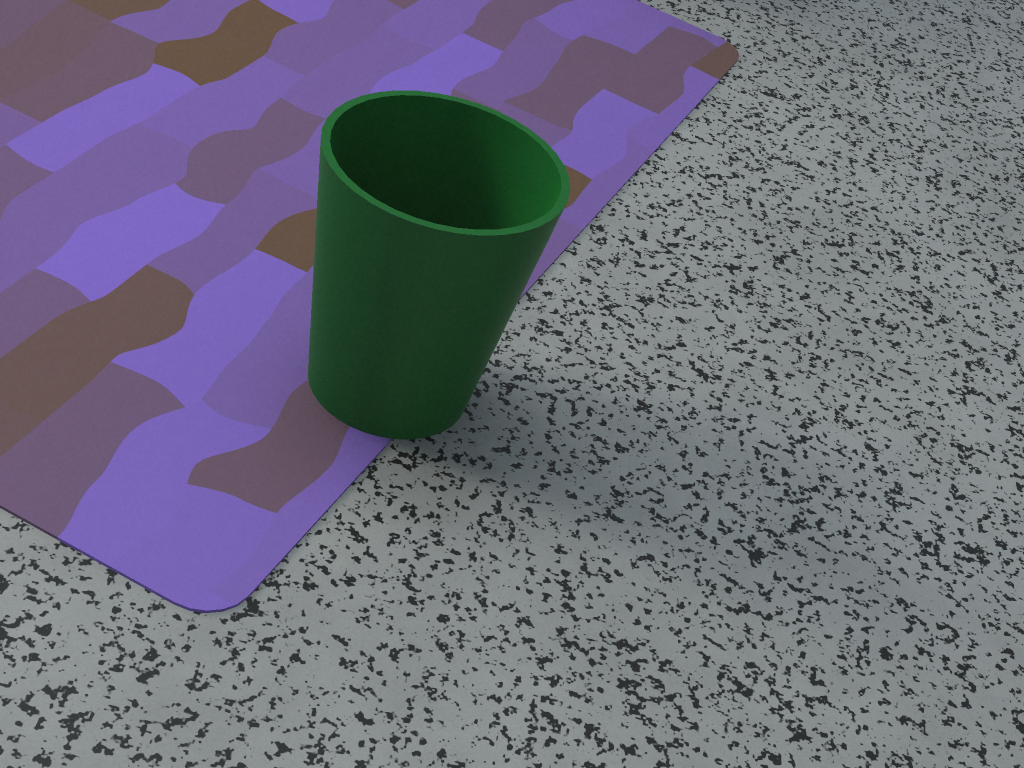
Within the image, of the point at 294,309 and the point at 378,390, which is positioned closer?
the point at 378,390

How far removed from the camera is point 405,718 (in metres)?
0.487

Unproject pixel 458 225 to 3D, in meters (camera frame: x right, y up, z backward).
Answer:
(-0.019, 0.055, -0.591)

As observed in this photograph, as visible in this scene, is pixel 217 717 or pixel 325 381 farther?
pixel 325 381

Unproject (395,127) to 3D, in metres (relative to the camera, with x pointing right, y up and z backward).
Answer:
(-0.039, 0.087, -0.570)

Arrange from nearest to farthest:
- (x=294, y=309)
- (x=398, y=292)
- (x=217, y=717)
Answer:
(x=217, y=717), (x=398, y=292), (x=294, y=309)

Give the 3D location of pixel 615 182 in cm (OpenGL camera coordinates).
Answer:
(4.6, 8.9, -74.4)

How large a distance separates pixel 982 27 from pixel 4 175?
1.948 ft

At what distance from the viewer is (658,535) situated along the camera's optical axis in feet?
1.885

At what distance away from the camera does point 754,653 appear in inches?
21.36

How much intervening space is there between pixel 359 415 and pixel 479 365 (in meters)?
0.044

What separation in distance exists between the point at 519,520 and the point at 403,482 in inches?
1.60

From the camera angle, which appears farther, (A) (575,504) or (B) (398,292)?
(A) (575,504)

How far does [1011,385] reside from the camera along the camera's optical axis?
70.0 cm

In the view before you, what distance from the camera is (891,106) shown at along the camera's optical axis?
873mm

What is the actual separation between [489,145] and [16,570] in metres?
0.209

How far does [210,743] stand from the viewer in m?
0.464

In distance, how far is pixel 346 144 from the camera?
556 mm

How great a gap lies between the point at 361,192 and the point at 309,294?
0.121m

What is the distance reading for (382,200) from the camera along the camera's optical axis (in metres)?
0.584

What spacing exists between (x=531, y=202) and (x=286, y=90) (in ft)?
0.685

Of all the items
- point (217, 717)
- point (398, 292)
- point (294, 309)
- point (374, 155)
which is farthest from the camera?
point (294, 309)

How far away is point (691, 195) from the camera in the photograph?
754mm
